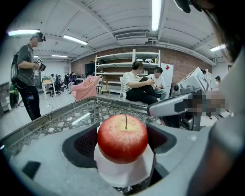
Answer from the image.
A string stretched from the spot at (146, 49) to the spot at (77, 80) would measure 18.4 ft.
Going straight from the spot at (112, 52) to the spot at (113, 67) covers 3.1 ft.
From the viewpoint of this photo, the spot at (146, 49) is 7.6 ft away.
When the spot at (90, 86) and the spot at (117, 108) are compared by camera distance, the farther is the spot at (90, 86).
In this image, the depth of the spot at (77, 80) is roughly 14.0 ft.
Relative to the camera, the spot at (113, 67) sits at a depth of 10.1 ft.
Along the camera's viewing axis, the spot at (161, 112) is 0.3 ft out.
